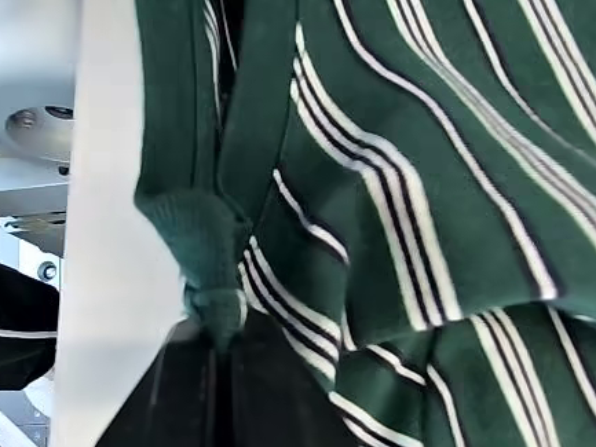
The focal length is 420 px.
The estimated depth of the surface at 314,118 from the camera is 12.8 cm.
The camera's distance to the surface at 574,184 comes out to 13.2 cm.
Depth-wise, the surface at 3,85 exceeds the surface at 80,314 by 5.5 cm.
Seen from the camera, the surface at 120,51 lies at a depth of 15.2 cm.
